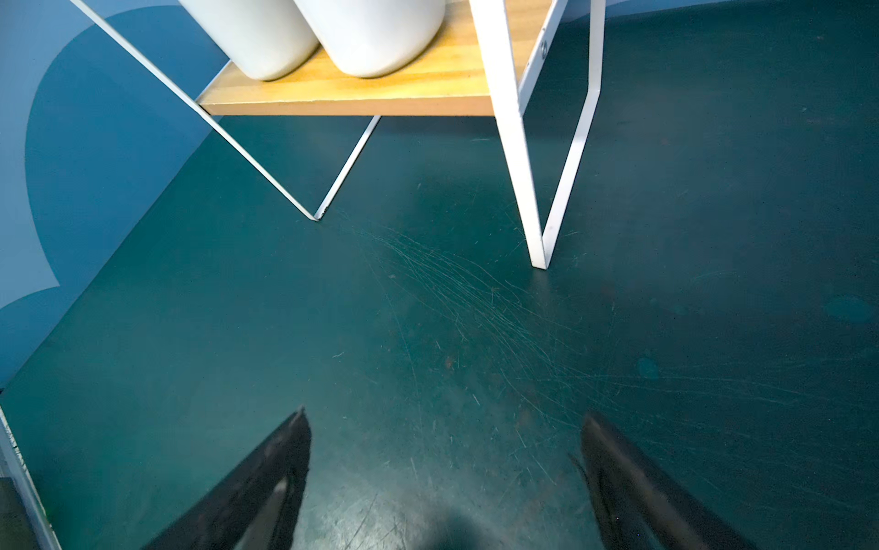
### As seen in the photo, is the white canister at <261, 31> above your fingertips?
yep

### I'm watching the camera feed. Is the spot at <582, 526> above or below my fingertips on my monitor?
below

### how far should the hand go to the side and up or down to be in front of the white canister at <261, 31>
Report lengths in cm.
left by 12.3, then up by 12.4

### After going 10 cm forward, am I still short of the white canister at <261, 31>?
yep

